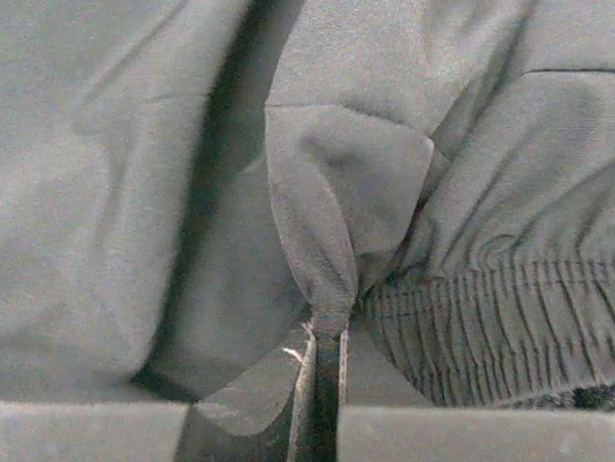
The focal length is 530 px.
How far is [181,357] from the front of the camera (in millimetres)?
169

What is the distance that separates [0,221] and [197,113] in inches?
2.66

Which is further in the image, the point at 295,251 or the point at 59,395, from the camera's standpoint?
the point at 59,395

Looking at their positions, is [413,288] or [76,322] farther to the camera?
[76,322]

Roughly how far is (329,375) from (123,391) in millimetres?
92

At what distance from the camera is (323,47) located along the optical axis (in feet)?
0.469

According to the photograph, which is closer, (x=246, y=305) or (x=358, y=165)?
(x=358, y=165)

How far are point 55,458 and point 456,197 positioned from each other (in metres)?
0.125

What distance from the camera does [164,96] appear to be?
167 mm

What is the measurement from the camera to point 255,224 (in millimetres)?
167

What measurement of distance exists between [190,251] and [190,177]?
0.076ft

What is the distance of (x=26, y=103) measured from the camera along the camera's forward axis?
0.174 m

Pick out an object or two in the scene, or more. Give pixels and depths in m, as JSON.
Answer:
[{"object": "gathered elastic waistband", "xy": [545, 323], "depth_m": 0.134}, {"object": "shorts", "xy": [350, 169], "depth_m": 0.140}]

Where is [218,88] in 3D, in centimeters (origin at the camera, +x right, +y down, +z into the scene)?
(-2.8, -4.5, 17.1)

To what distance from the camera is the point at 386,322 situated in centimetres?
14.4

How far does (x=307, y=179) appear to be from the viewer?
13.5 centimetres

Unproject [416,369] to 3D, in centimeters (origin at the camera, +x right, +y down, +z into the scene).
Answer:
(2.9, 3.7, 14.0)

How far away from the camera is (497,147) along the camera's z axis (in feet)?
0.467
